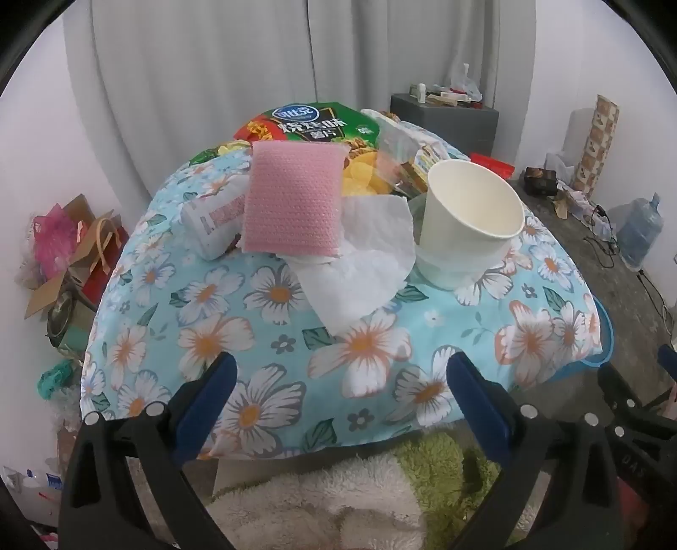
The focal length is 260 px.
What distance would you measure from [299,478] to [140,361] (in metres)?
0.16

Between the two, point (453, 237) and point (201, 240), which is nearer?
point (453, 237)

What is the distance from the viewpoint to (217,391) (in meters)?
0.09

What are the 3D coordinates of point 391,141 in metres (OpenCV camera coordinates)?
(0.057, -0.150, 0.240)

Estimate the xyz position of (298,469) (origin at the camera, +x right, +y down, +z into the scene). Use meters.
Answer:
(-0.029, 0.141, 0.162)

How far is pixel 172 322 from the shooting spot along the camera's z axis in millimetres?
192

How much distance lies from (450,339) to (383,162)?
0.17 m

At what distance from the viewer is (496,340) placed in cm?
16.4

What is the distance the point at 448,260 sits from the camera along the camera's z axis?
169 mm

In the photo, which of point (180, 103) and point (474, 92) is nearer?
point (180, 103)

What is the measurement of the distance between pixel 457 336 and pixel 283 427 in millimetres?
131

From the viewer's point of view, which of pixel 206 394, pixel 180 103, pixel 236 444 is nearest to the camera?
pixel 206 394

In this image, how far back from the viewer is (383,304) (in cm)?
17.8

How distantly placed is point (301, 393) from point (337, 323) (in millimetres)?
53

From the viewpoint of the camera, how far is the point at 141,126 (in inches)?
27.87

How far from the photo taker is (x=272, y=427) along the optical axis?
14.0cm

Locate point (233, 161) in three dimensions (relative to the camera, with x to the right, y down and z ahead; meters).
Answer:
(-0.178, -0.214, 0.390)

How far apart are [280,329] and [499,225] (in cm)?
17.5

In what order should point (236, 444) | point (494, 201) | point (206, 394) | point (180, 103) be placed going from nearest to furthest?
1. point (206, 394)
2. point (236, 444)
3. point (494, 201)
4. point (180, 103)

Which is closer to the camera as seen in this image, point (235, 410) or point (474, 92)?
point (235, 410)

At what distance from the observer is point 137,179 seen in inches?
34.32

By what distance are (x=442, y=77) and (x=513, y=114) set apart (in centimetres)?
43.7

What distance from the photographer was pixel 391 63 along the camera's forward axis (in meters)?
0.90
